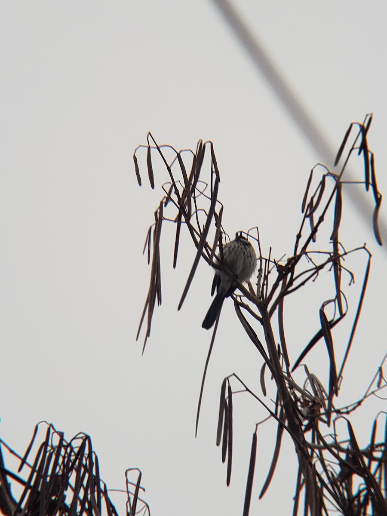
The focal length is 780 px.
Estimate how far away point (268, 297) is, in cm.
67.1
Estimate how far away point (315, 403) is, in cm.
67.5
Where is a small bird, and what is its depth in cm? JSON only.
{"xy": [226, 283], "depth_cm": 114.8}
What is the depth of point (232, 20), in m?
1.284
